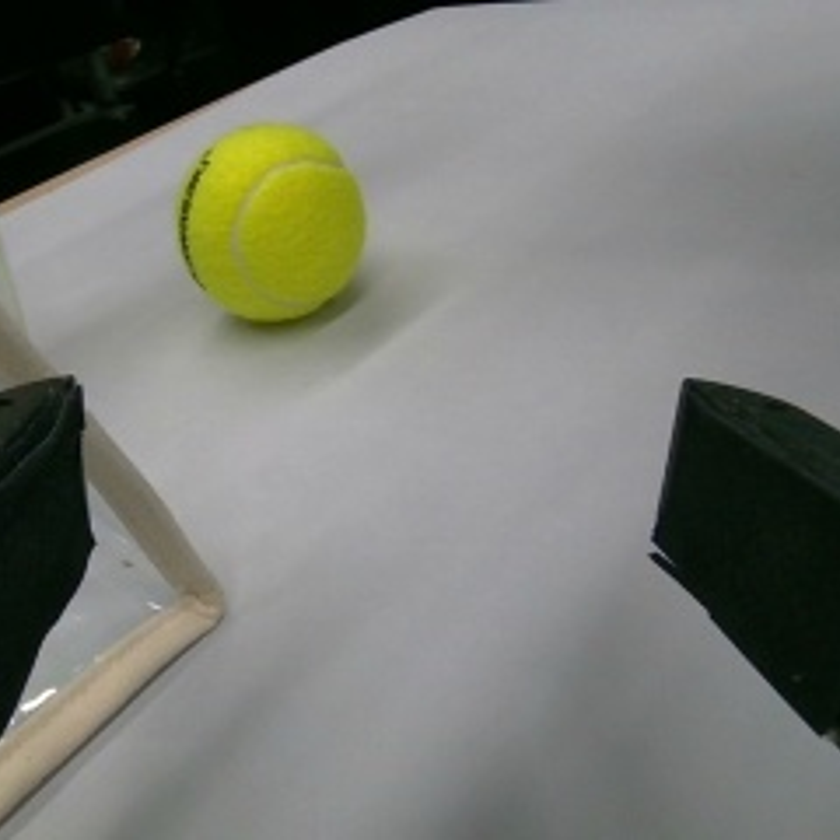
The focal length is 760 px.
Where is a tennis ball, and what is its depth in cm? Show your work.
Position in the image: (274, 225)
Endpoints: (218, 144), (323, 302)
Span in the image = √((323 − 218)² + (302 − 144)²) = 190 px
Physical span ≈ 6.1 cm
Depth = focal length × physical span / span in the image = 760 × 6.1 / 190 = 24.4 cm
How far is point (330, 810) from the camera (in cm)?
13.9
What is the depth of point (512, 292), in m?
0.265
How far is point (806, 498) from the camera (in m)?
0.074
